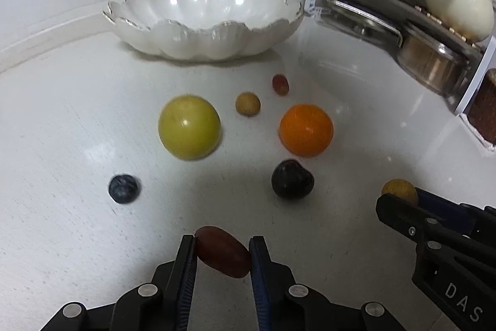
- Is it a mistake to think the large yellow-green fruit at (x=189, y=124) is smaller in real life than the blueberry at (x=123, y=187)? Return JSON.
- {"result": "yes"}
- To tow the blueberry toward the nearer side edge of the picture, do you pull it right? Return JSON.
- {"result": "no"}
